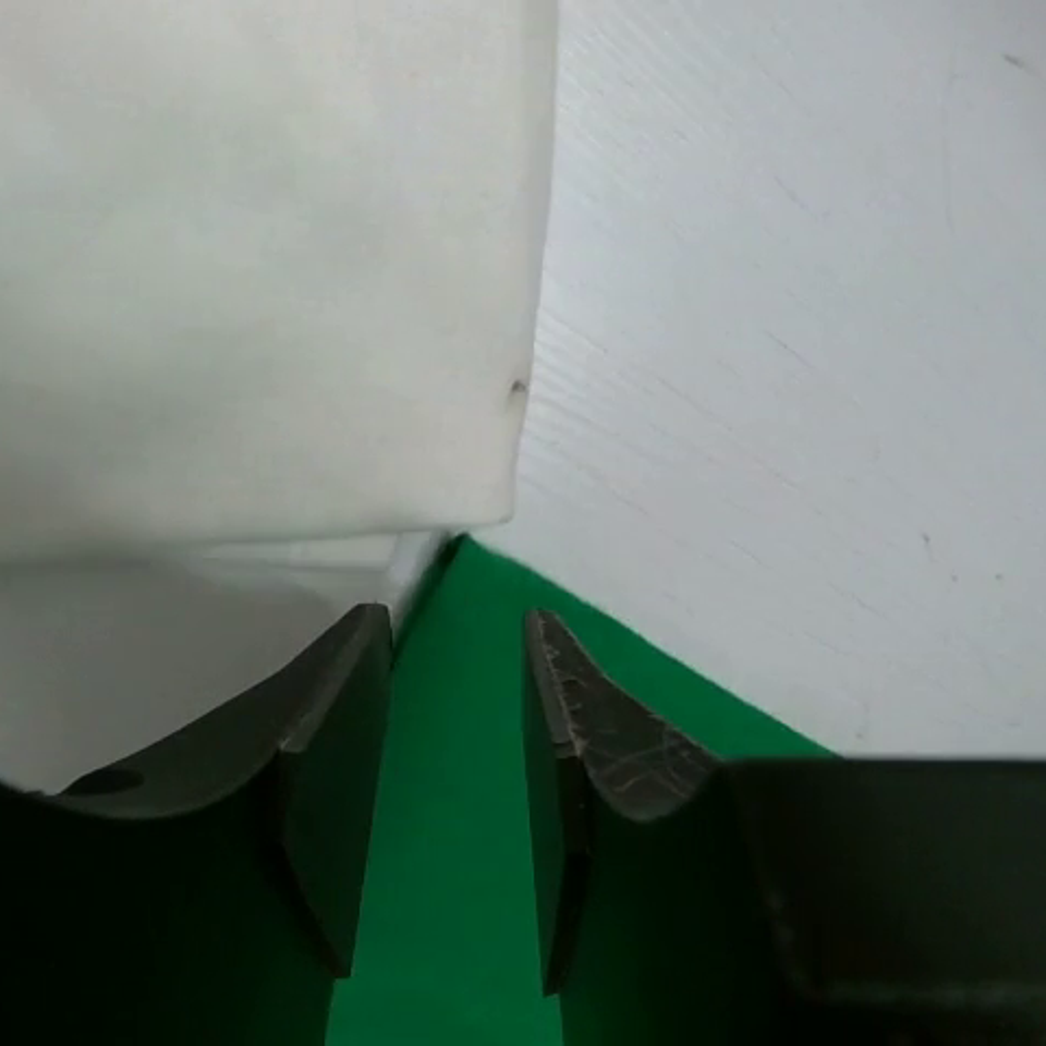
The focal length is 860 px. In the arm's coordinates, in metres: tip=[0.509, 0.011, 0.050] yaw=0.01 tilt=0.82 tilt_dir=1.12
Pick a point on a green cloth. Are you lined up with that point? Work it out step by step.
Green cloth: at (447, 927)
Spot straight below the gripper: (392, 588)
Offset right in the picture ≈ 0.013 m
Offset up in the picture ≈ -0.085 m
Picture right, in the arm's axes = (cos(yaw), sin(yaw)) = (cos(0.01), sin(0.01)) = (1.000, 0.010)
Picture up, in the arm's axes = (-sin(yaw), cos(yaw)) = (-0.010, 1.000)
Move = offset right * picture right + offset up * picture up = 0.013 * (1.000, 0.010) + (-0.085) * (-0.010, 1.000) = (0.014, -0.085) m
New position = tip + move = (0.509, 0.011) + (0.014, -0.085) = (0.523, -0.074) m
Length of the move = sqrt(0.014^2 + (-0.085)^2) = 0.086 m
Lined up (within 0.02 m)? 0.086 >= 0.02, so no
